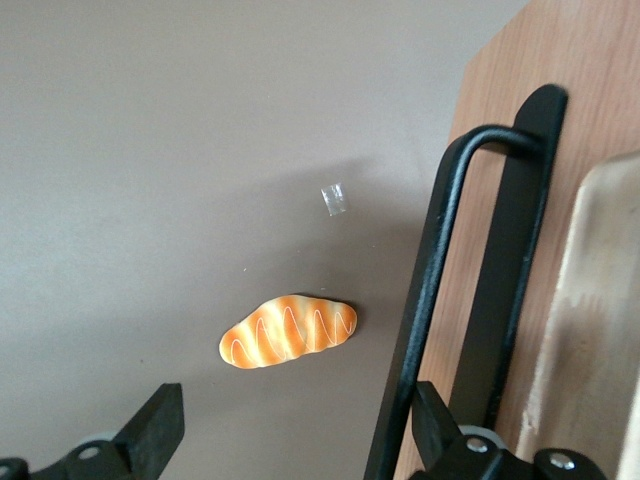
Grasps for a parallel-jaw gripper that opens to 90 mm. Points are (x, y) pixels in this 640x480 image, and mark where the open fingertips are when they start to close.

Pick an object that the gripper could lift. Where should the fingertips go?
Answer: [[278, 285], [298, 363]]

